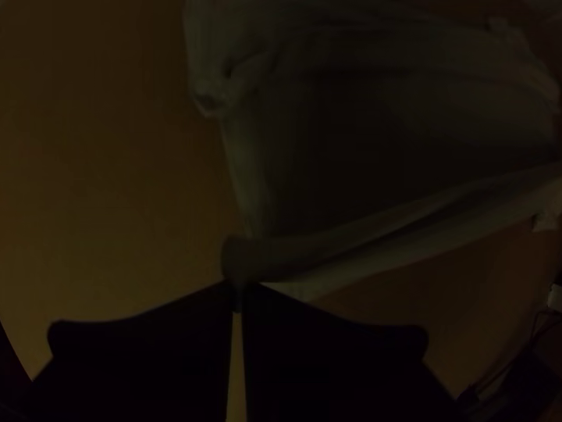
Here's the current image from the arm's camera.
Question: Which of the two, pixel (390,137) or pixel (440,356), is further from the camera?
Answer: pixel (440,356)

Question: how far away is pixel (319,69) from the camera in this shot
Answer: 0.173 m

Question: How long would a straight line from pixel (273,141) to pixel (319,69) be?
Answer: 0.064 m

